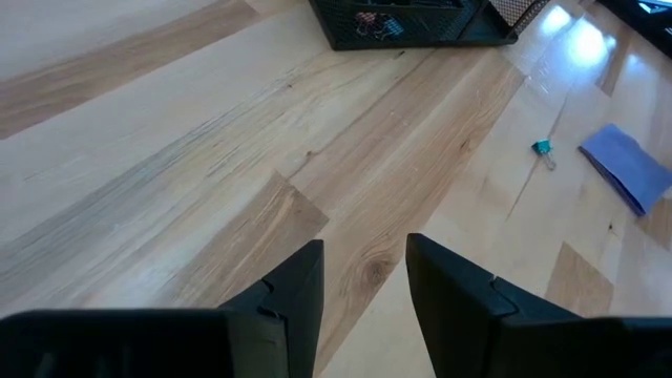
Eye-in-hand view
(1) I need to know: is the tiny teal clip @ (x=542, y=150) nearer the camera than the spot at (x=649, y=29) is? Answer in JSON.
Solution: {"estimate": true}
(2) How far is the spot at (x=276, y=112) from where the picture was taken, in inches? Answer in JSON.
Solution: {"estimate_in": 8}
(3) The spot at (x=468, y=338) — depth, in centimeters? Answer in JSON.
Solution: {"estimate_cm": 7}
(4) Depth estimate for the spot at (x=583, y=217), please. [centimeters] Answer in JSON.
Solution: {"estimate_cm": 26}
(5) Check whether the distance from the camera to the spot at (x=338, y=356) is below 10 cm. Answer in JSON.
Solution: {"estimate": false}
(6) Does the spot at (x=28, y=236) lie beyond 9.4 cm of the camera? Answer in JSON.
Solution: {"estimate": true}
